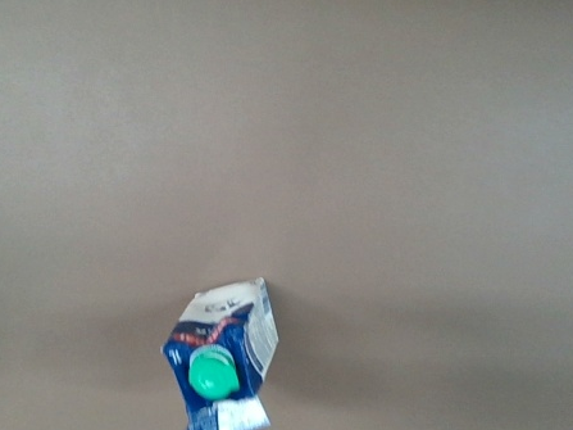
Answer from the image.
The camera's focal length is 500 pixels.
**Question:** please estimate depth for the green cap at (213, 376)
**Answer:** about 33.3 centimeters

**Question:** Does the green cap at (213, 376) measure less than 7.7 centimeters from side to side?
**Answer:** yes

